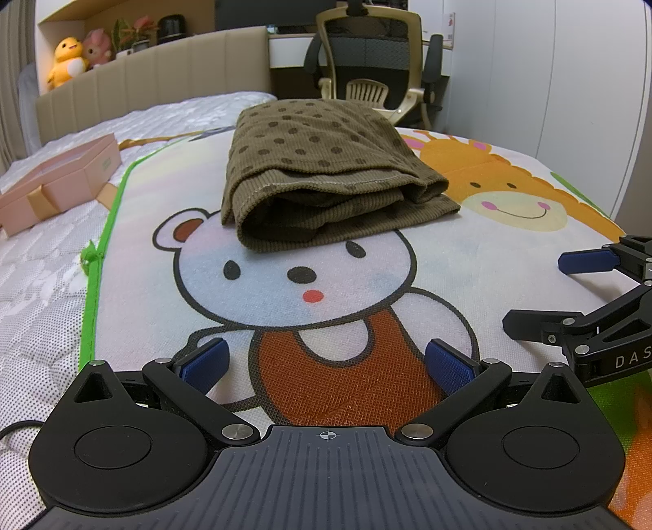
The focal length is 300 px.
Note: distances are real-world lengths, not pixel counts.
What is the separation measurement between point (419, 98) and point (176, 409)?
1281mm

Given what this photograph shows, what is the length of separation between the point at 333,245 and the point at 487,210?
0.18m

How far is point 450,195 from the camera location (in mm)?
310

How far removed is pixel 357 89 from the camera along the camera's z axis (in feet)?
3.85

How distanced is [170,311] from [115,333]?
4.4 centimetres

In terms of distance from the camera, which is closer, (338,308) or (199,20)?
(338,308)

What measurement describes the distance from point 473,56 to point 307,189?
4.718 ft

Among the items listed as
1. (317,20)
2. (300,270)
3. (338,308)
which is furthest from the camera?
(317,20)

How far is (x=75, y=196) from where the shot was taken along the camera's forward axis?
32.1 centimetres

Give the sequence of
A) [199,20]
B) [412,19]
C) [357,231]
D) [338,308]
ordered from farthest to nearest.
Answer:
[199,20], [412,19], [357,231], [338,308]

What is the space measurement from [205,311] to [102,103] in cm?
171.3

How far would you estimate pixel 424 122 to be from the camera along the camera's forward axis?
1.17m

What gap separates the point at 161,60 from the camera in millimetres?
1053

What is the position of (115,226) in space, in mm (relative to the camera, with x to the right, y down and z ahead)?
(-226, -45, 267)

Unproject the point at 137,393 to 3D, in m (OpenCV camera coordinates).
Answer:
(-0.062, 0.041, 0.080)

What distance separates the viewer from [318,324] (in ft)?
0.58

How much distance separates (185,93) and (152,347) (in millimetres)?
1464

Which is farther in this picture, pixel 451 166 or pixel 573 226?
pixel 451 166

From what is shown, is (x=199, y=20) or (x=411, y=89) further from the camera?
(x=199, y=20)

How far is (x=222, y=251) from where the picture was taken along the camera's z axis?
0.23 meters

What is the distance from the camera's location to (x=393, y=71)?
112.5 centimetres

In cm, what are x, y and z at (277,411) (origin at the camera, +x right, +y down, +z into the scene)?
(-2.4, 6.9, 13.5)

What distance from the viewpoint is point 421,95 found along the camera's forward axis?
40.83 inches
